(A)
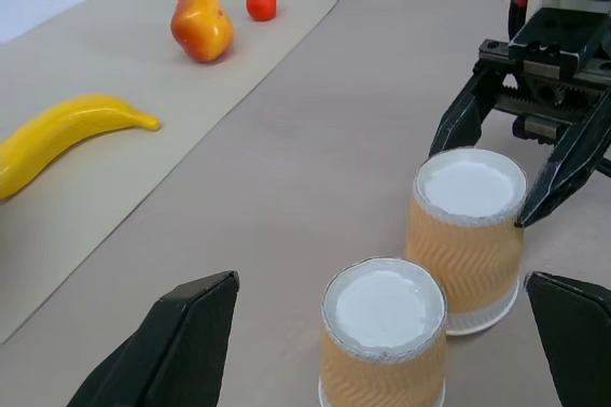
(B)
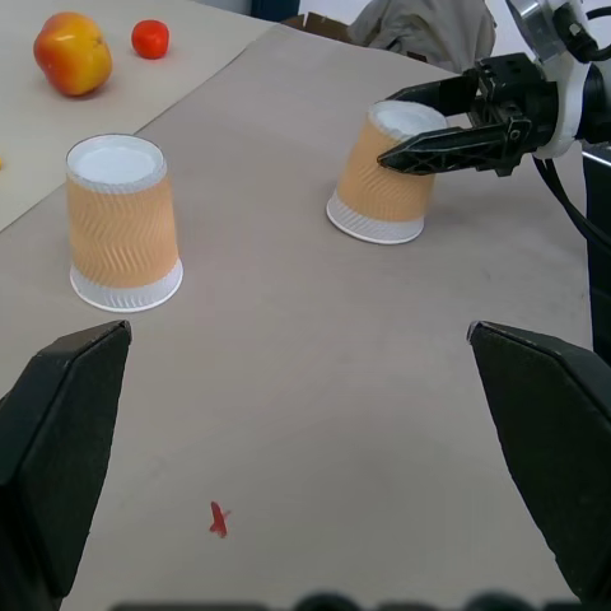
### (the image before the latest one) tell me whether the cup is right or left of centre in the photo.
Right

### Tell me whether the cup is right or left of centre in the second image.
Left

